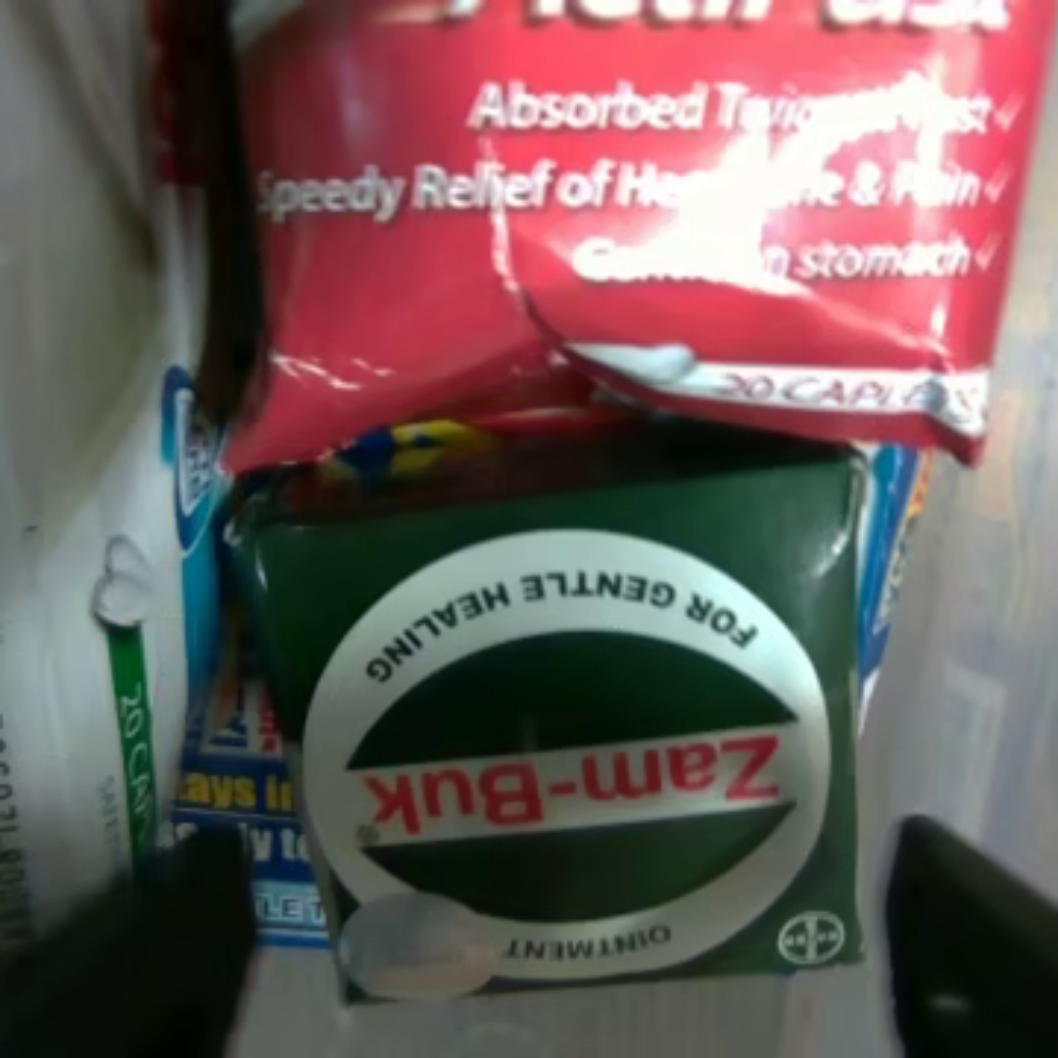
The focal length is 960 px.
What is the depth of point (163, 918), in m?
0.08
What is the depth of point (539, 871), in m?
0.10
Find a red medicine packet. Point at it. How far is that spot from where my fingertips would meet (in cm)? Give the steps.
Where the fingertips would meet: pixel (538, 869), depth ~ 9.5 cm
Red medicine packet: pixel (665, 195), depth ~ 6.8 cm
Forward = object depth - fingertip depth = 6.8 - 9.5 = -2.7 cm
Right of the fingertips ~ 0.9 cm
Down from the fingertips ~ -5.8 cm
Distance = sqrt(forward**2 + right**2 + down**2) = sqrt((-2.7)**2 + 0.9**2 + (-5.8)**2) = 6.5 cm
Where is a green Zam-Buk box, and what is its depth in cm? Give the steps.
Location: (553, 615)
Opposite edges: (284, 726), (853, 691)
Size in the image = sqrt((853 - 284)**2 + (726 - 691)**2) = 570 px
True size ~ 5.8 cm
Depth = focal length * true size / size in the image = 960 * 5.8 / 570 = 9.8 cm
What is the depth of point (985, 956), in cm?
7.5
